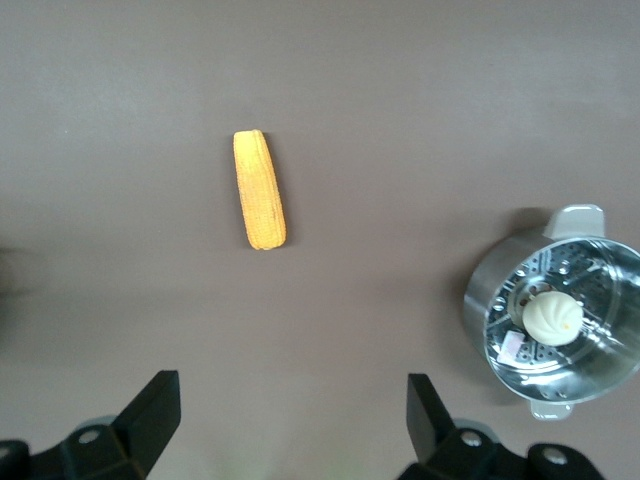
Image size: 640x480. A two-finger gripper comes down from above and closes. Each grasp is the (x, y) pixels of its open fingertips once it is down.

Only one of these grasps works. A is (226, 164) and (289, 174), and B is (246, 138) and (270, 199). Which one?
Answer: A

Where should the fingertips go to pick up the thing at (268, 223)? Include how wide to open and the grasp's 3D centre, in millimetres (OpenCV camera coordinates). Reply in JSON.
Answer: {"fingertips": [[234, 193], [286, 185]], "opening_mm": 69, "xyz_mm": [-82, -68, 511]}

